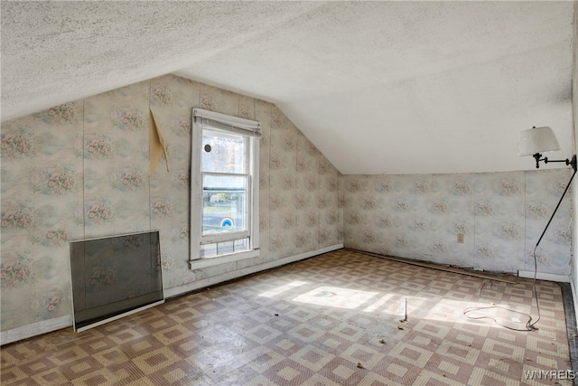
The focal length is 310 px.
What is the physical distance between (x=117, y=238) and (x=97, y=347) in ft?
3.14

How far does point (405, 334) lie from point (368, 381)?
2.36 feet

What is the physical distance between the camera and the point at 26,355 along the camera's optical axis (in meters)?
2.22

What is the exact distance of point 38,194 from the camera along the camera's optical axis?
252 centimetres

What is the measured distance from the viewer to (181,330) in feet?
8.43

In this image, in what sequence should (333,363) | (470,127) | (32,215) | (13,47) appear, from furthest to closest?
1. (470,127)
2. (32,215)
3. (333,363)
4. (13,47)

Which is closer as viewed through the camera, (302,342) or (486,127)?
(302,342)

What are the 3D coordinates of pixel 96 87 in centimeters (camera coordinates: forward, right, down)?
(213, -131, -72)

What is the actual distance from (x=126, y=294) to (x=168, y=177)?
120cm

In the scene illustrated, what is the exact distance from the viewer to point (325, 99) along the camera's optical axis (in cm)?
397

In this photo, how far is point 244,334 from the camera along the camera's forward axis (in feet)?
8.21

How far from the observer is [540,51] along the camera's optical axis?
8.20ft

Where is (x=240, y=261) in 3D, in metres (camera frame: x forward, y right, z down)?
(4.03, -0.62, 0.88)

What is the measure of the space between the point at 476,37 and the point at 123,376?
336cm

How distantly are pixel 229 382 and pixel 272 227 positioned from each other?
2.62m

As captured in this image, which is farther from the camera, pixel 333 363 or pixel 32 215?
pixel 32 215

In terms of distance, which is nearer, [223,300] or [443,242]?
[223,300]

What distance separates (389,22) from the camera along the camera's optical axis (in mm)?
2133

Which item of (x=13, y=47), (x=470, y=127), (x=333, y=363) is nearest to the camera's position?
(x=13, y=47)

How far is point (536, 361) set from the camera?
6.87ft

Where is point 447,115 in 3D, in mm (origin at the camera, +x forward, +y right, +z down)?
(3518, 1778, -871)

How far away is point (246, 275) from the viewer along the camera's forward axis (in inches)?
159

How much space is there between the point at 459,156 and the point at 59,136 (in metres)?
4.41
